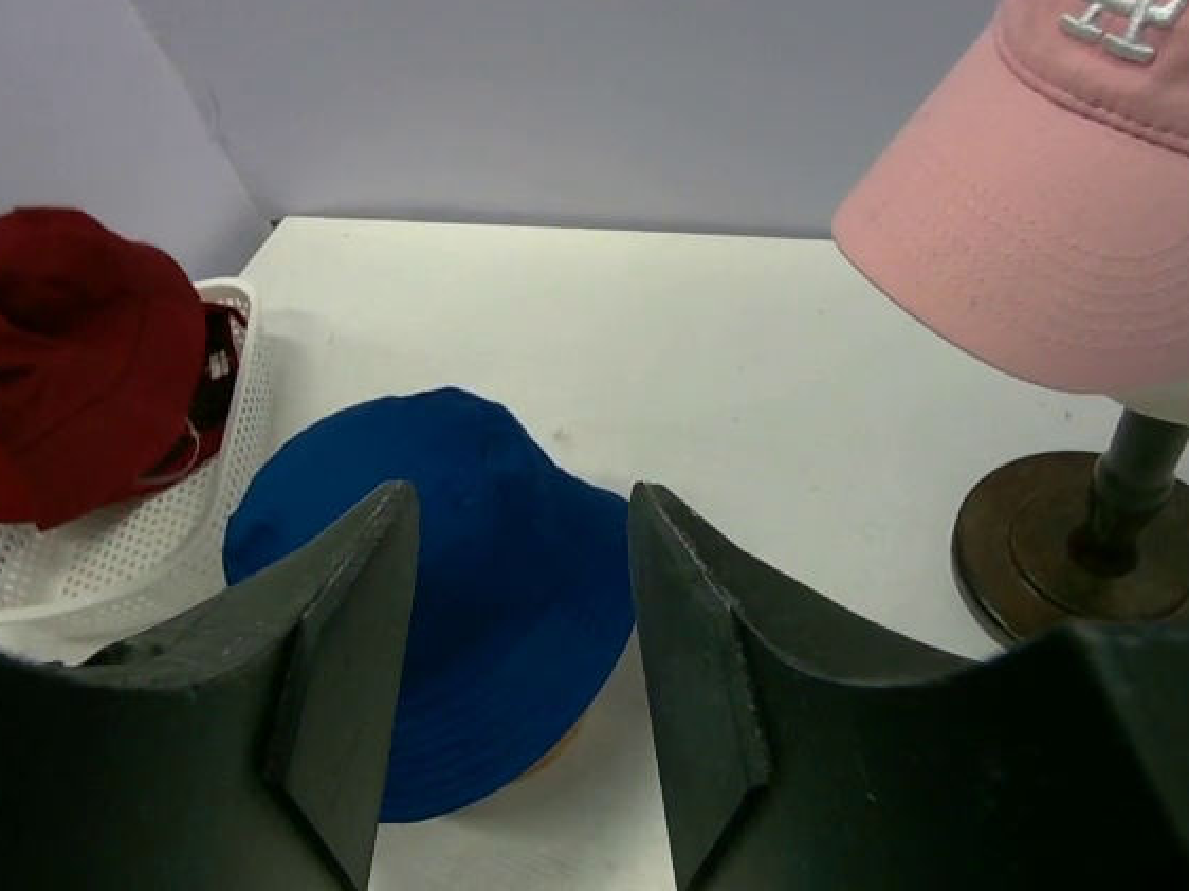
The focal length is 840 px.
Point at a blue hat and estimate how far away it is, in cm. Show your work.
Position in the image: (523, 616)
Opposite edges: (343, 410), (555, 742)
Apparent size = √((555 − 343)² + (742 − 410)²) = 394 px
Real size ≈ 20.3 cm
Distance from the camera = focal length × real size ÷ apparent size = 840 × 20.3 ÷ 394 = 43.3 cm
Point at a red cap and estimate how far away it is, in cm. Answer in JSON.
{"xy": [64, 373], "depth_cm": 55.3}
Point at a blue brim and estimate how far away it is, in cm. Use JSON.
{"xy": [458, 748], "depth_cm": 40.9}
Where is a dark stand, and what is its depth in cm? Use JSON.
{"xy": [1065, 536], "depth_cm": 49.6}
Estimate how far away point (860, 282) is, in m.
0.710
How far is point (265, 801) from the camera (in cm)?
6.6
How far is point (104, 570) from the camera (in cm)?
72.8
